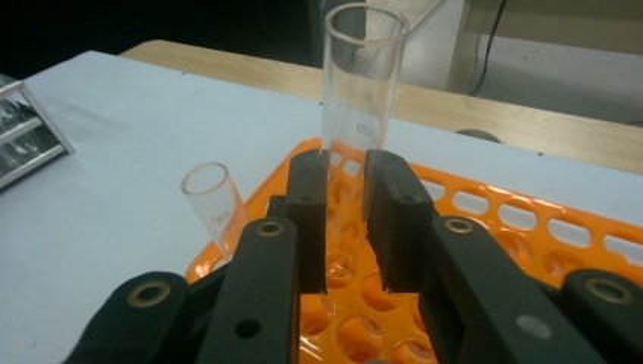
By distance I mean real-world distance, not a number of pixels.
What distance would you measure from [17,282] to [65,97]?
0.267 meters

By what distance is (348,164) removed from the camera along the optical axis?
0.258 feet

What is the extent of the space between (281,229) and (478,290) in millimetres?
41

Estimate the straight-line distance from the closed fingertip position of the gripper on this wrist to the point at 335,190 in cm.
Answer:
2.9

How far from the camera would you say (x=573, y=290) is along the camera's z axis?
0.059 metres

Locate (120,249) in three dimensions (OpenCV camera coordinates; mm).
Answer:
(-140, 47, 229)

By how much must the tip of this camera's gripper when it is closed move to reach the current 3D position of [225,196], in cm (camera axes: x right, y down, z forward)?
(-3.9, -0.2, -0.9)

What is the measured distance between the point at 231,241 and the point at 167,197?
6.72 inches

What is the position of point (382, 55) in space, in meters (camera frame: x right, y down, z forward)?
(0.011, -0.023, 0.060)

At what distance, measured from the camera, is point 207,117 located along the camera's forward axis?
1.117 feet

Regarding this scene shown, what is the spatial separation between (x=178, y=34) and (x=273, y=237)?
1.155m

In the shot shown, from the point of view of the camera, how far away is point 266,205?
182 mm

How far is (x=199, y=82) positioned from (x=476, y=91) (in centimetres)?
139.5

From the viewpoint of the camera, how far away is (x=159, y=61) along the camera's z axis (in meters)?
0.498

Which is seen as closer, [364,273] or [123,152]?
[364,273]

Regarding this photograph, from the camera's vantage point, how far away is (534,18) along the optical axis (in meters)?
1.157

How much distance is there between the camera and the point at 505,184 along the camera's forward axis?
0.800 ft

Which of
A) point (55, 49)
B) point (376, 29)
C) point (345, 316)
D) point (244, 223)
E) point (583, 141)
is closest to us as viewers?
point (376, 29)

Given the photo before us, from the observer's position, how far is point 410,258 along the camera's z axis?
0.272ft

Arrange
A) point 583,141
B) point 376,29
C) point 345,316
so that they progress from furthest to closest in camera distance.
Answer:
point 583,141 > point 345,316 > point 376,29

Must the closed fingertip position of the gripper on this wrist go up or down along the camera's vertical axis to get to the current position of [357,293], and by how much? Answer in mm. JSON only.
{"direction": "down", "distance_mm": 42}

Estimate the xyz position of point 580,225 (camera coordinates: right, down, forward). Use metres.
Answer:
(0.126, 0.021, 0.159)

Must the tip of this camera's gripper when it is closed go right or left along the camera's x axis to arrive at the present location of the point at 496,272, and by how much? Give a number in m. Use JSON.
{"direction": "right", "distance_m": 0.023}

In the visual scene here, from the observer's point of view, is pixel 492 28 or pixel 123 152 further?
pixel 492 28

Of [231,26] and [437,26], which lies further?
[437,26]

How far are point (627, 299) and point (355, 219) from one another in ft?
0.184

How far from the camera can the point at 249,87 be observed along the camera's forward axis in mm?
379
